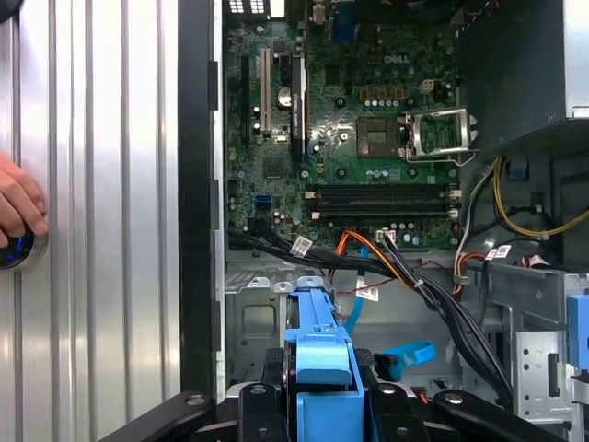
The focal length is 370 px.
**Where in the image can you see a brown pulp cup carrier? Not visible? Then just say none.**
none

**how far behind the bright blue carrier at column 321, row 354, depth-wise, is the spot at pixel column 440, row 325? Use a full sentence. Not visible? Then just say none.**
The camera's distance to the spot at pixel column 440, row 325 is greater than its distance to the bright blue carrier at column 321, row 354 by 27.9 centimetres.

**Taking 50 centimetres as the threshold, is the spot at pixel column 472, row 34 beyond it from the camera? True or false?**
false

